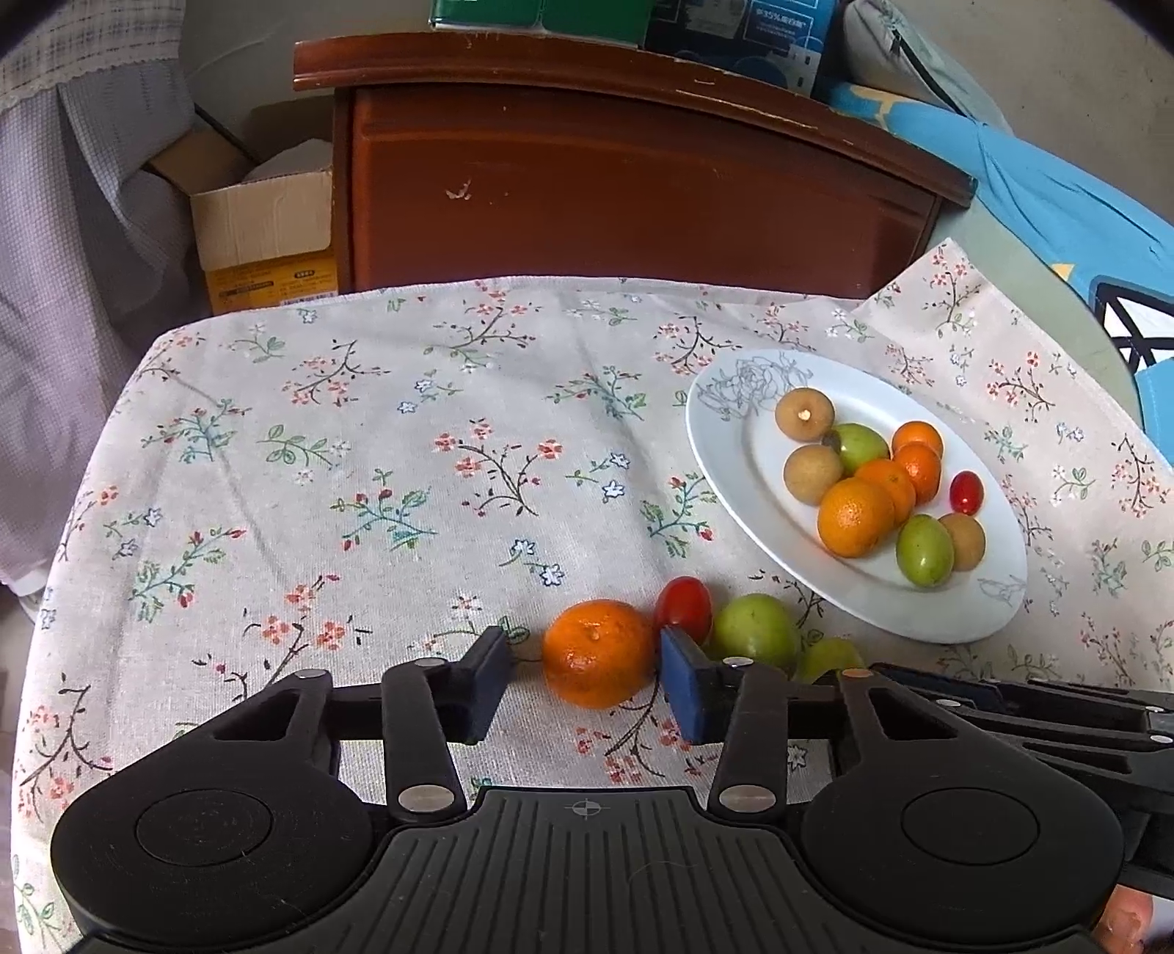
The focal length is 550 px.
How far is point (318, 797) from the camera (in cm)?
5.6
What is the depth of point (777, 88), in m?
0.241
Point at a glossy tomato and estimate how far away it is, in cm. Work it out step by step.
Position in the image: (684, 611)
Opposite edges: (658, 597), (712, 615)
Size in pixels = √((712 − 658)² + (615 − 597)²) = 57 px
Actual size ≈ 1.9 cm
Distance from the camera = focal length × actual size / size in pixels = 550 × 1.9 / 57 = 18.3 cm
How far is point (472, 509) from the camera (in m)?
0.209
